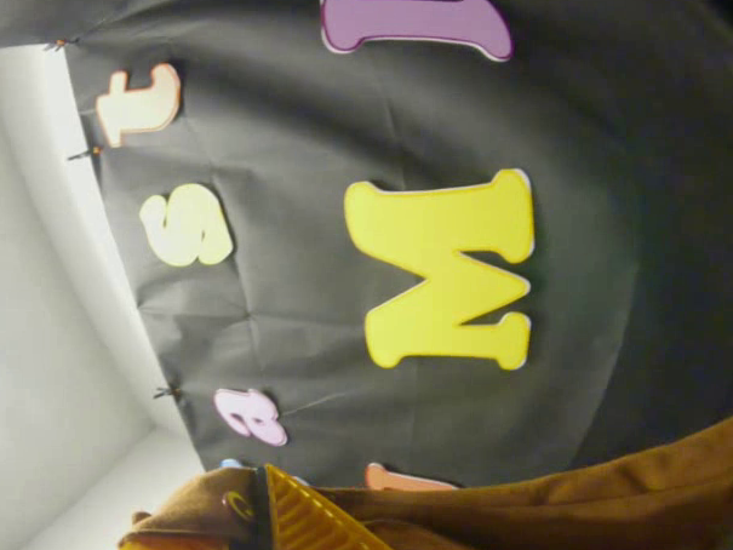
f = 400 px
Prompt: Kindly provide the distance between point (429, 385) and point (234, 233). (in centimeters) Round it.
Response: approx. 48cm

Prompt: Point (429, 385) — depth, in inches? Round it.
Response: approx. 26in

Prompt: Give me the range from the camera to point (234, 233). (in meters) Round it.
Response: approx. 0.70m

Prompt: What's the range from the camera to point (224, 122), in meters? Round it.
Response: approx. 0.63m

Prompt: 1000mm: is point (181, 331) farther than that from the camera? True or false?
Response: false

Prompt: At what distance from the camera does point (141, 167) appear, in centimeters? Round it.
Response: approx. 73cm

